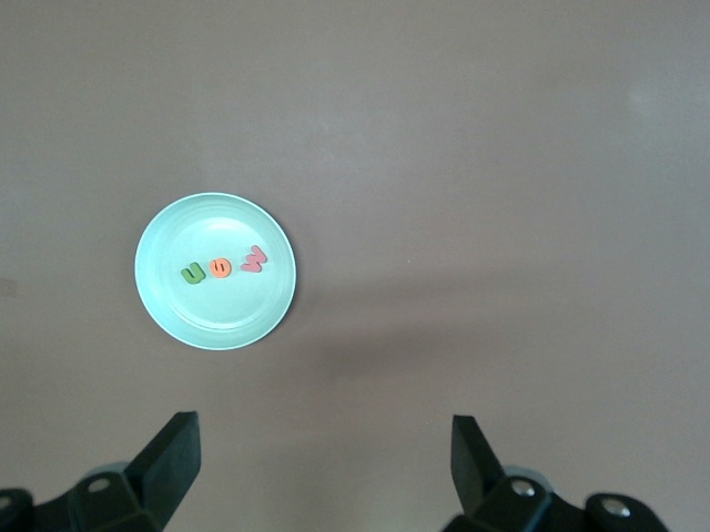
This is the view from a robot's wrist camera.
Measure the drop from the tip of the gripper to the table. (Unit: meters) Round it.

Roughly 0.40 m

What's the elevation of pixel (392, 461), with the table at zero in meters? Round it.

Roughly 0.00 m

